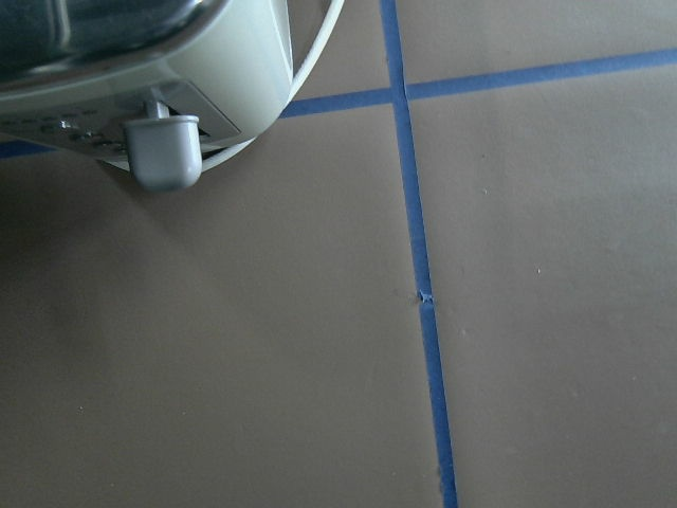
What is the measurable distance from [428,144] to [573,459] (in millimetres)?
236

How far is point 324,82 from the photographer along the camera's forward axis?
1.039ft

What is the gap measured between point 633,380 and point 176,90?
1.097 ft

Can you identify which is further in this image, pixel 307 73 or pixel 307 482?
pixel 307 482

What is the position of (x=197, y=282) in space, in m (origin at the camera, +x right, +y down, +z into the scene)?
(-0.093, 0.017, 0.324)

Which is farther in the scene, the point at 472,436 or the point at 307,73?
the point at 472,436

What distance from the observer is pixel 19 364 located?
0.325 meters

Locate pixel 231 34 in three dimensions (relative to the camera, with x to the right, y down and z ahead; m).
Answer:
(-0.035, -0.073, 0.161)

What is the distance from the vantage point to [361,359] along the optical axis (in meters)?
0.329

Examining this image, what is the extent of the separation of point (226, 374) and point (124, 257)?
10.2cm

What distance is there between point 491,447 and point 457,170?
0.616 feet

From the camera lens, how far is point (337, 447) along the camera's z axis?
0.332m

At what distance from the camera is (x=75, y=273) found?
322 mm

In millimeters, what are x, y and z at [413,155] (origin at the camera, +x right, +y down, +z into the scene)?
(48, -66, 321)

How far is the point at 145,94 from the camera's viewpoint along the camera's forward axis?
0.171 meters

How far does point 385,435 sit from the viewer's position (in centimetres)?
33.2

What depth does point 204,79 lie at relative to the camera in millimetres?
175

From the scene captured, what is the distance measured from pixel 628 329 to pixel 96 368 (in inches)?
14.05

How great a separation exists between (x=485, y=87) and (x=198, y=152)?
0.209 metres

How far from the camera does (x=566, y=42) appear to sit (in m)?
0.317
